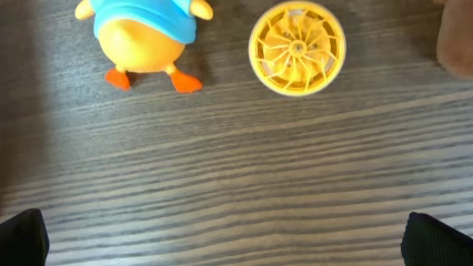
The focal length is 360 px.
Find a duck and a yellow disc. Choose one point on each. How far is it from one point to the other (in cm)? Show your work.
Duck: pixel (146, 10), depth ≈ 18.4 cm
Yellow disc: pixel (299, 42), depth ≈ 19.0 cm
Gap in the image plane ≈ 8.1 cm
Depth gap = 19.0 − 18.4 = 0.6 cm
Distance = √(gap in the image plane² + depth gap²) = √(8.1² + 0.6²) = 8.1 cm
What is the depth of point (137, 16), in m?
0.181
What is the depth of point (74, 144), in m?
0.249
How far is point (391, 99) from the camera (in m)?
0.214
